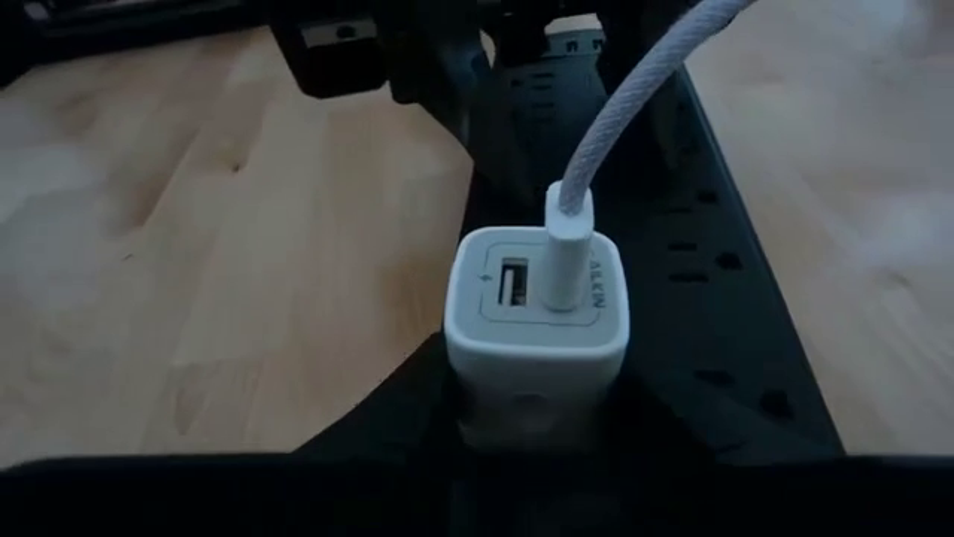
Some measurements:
Length of the white charger at pixel (535, 322) (longest side), in inches?

My estimate is 1.8 inches.

How far from the camera would you say the USB at pixel (628, 103) is, in inches?

It's about 3.1 inches away.

Checking: how far is the white charger at pixel (535, 322) from my camera right now, in inches?

Depth: 3.3 inches.

What does the white charger at pixel (535, 322) measure across, in inches?

It measures about 1.3 inches.

